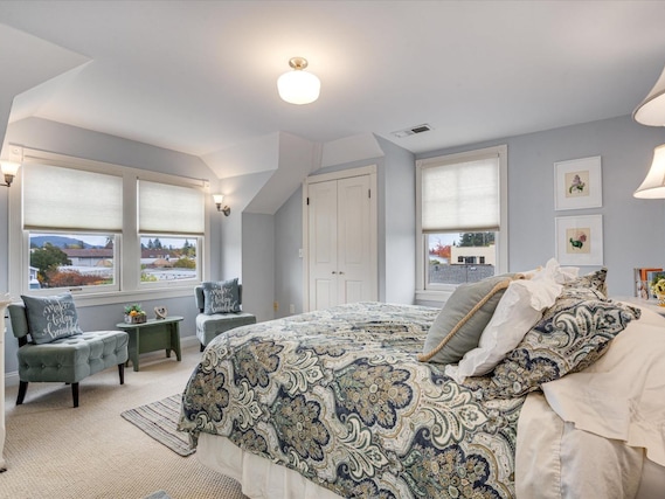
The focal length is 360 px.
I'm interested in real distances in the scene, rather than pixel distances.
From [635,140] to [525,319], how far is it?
10.9ft

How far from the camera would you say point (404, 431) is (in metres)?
1.18

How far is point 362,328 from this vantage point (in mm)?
1932

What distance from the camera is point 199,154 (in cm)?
491

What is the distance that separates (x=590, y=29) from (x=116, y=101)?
361 centimetres

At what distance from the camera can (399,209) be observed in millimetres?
4362

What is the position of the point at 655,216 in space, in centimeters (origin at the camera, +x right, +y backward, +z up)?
(300, -320, 30)

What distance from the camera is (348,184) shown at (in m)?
4.48

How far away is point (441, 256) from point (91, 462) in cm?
387

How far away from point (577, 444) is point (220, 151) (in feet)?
15.3

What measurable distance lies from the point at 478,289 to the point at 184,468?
192cm

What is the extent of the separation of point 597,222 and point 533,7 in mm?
2432

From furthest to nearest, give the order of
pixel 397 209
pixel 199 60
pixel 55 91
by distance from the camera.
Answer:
1. pixel 397 209
2. pixel 55 91
3. pixel 199 60

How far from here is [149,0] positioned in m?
1.94

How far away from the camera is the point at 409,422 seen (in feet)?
3.85

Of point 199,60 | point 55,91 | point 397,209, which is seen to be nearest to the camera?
point 199,60

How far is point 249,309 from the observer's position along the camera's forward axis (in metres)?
4.91

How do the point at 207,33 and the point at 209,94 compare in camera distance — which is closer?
the point at 207,33

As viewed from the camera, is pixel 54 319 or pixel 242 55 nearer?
pixel 242 55

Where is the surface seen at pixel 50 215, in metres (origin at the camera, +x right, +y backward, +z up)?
(-2.81, -3.69, 0.34)

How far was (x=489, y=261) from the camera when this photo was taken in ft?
13.7

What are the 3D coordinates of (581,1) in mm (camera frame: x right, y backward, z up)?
(1323, -1845, 1315)

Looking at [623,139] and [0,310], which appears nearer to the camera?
[0,310]
